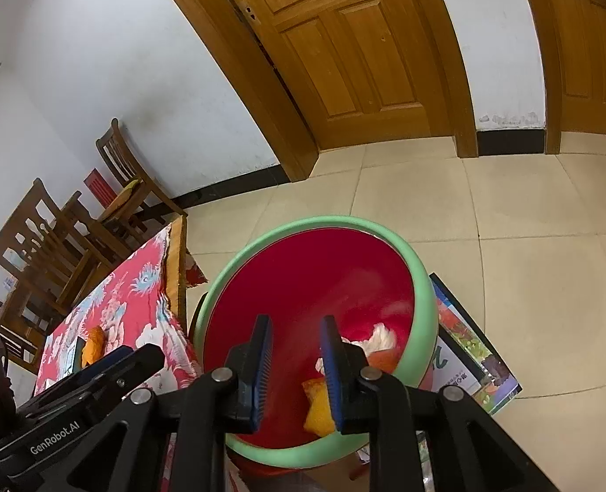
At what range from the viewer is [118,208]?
1.48 metres

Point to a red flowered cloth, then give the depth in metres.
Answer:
[123,301], 0.342 metres

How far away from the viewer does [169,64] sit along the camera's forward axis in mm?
1043

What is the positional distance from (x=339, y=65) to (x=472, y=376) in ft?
4.38

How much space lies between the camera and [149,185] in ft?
5.33

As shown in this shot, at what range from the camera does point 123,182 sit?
5.643 feet

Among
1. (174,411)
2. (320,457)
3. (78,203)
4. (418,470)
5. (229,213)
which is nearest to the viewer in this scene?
(418,470)

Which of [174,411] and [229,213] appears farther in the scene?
[229,213]

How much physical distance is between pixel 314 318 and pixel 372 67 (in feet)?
3.94

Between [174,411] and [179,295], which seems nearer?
[174,411]

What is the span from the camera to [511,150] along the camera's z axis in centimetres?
87.4

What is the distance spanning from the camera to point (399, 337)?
0.37 meters

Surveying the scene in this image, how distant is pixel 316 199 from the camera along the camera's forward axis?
127.6 cm

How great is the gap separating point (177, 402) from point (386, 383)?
0.211 ft

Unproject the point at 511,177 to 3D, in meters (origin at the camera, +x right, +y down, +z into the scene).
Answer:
(0.837, -0.283, 0.825)

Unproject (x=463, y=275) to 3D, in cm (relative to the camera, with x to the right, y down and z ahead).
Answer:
(48.1, 8.5, 70.5)

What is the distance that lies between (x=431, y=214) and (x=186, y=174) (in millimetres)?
1524

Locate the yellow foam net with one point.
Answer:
(319, 409)

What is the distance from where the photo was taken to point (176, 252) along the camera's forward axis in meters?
0.36

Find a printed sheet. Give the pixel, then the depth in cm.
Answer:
(471, 354), 32.6 cm
